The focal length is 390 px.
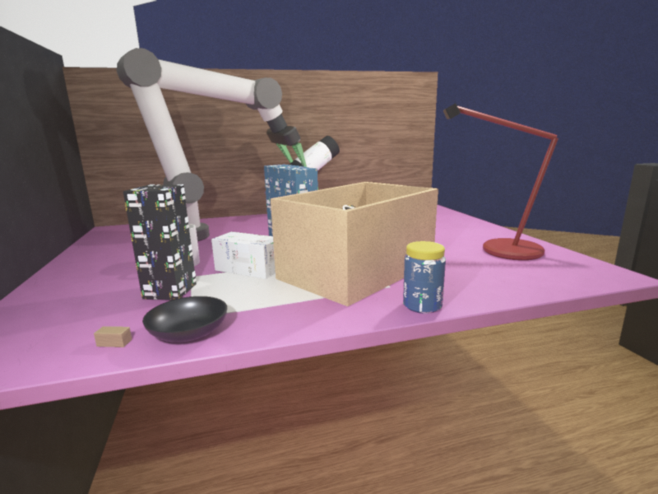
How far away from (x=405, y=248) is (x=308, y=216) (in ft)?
0.716

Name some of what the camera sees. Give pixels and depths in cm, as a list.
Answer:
- box (160, 240): 69.2 cm
- bowl (185, 318): 64.2 cm
- jar (423, 277): 63.1 cm

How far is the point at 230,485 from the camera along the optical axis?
1067 mm

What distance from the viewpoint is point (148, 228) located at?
688 mm

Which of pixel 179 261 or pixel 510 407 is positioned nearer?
pixel 179 261

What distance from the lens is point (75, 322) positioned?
2.144ft

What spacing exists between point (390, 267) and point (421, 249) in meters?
0.138

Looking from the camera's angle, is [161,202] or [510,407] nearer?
[161,202]

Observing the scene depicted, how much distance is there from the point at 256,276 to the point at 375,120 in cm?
90.0

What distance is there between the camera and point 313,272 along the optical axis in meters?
0.727

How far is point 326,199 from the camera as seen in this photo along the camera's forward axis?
0.869 metres

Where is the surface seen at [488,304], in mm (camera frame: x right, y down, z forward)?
(282, 101, 685)

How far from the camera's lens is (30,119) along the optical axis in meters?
0.935

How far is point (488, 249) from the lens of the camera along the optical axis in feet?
3.094

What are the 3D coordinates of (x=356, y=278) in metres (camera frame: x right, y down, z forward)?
(0.049, 0.056, 0.688)

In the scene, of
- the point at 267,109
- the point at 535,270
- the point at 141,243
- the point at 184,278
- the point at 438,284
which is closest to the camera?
the point at 438,284

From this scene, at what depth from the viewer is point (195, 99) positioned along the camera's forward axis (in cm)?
128.8

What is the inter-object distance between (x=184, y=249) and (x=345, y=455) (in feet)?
2.644
